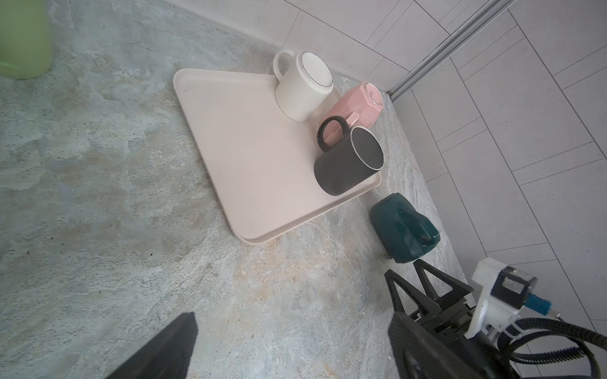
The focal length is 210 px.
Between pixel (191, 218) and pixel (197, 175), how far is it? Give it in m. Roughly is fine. about 0.06 meters
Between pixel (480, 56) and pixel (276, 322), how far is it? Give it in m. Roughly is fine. about 0.80 meters
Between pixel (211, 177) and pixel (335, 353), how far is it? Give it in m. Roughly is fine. about 0.29 meters
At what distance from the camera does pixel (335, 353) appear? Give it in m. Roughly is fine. about 0.30 meters
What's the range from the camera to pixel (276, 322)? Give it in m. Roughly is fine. about 0.27 meters
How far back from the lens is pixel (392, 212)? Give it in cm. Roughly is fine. about 40 centimeters
